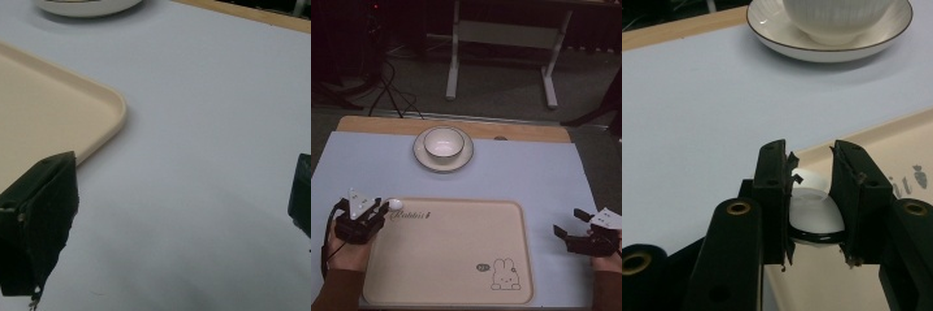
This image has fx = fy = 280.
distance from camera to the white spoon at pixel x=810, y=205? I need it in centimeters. 9.4 centimetres
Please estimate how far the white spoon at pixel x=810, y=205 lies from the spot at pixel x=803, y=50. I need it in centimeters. 20.5 centimetres
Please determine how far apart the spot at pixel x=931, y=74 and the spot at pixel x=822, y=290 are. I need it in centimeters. 23.6 centimetres
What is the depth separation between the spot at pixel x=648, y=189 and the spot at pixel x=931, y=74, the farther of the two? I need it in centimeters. 6.3 centimetres
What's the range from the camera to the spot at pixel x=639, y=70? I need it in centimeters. 31.5 centimetres
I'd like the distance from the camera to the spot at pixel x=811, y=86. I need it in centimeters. 27.7 centimetres
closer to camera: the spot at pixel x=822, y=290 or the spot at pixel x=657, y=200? the spot at pixel x=822, y=290
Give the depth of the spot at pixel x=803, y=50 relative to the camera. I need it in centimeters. 26.3 centimetres
